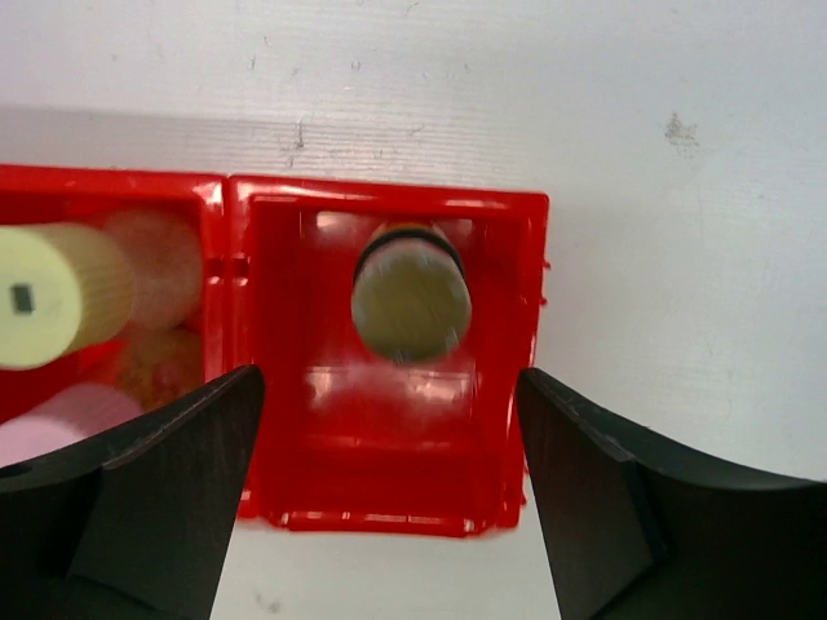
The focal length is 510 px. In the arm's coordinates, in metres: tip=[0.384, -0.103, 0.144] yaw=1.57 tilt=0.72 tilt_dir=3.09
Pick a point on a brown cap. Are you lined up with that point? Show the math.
Brown cap: pixel (412, 306)
Where the gripper would land if lowered straight down: (389, 311)
Gap right in the picture ≈ 0.005 m
Gap up in the picture ≈ 0.025 m
Picture right, in the arm's axes = (cos(yaw), sin(yaw)) = (cos(1.57), sin(1.57)) = (0.001, 1.000)
Picture up, in the arm's axes = (-sin(yaw), cos(yaw)) = (-1.000, 0.001)
Move = gap right · picture right + gap up · picture up = 0.005 · (0.001, 1.000) + 0.025 · (-1.000, 0.001) = (-0.025, 0.005) m
Goal = tip + move = (0.384, -0.103) + (-0.025, 0.005) = (0.359, -0.098) m
Distance to move = √((-0.025)² + 0.005²) = 0.025 m
Lined up (within 0.02 m)? 0.025 ≥ 0.02, so no
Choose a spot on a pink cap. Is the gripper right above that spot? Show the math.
Pink cap: pixel (65, 420)
Where the gripper would land if lowered straight down: (389, 311)
Gap right in the picture ≈ -0.112 m
Gap up in the picture ≈ -0.023 m
Picture right, in the arm's axes = (cos(yaw), sin(yaw)) = (cos(1.57), sin(1.57)) = (0.001, 1.000)
Picture up, in the arm's axes = (-sin(yaw), cos(yaw)) = (-1.000, 0.001)
Move = gap right · picture right + gap up · picture up = -0.112 · (0.001, 1.000) + (-0.023) · (-1.000, 0.001) = (0.023, -0.112) m
Goal = tip + move = (0.384, -0.103) + (0.023, -0.112) = (0.407, -0.215) m
Distance to move = √(0.023² + (-0.112)²) = 0.114 m
Lined up (within 0.02 m)? 0.114 ≥ 0.02, so no
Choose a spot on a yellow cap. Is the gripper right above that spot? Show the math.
Yellow cap: pixel (52, 296)
Where the gripper would land if lowered straight down: (389, 311)
Gap right in the picture ≈ -0.109 m
Gap up in the picture ≈ 0.021 m
Picture right, in the arm's axes = (cos(yaw), sin(yaw)) = (cos(1.57), sin(1.57)) = (0.001, 1.000)
Picture up, in the arm's axes = (-sin(yaw), cos(yaw)) = (-1.000, 0.001)
Move = gap right · picture right + gap up · picture up = -0.109 · (0.001, 1.000) + 0.021 · (-1.000, 0.001) = (-0.021, -0.109) m
Goal = tip + move = (0.384, -0.103) + (-0.021, -0.109) = (0.363, -0.212) m
Distance to move = √((-0.021)² + (-0.109)²) = 0.111 m
Lined up (within 0.02 m)? 0.111 ≥ 0.02, so no
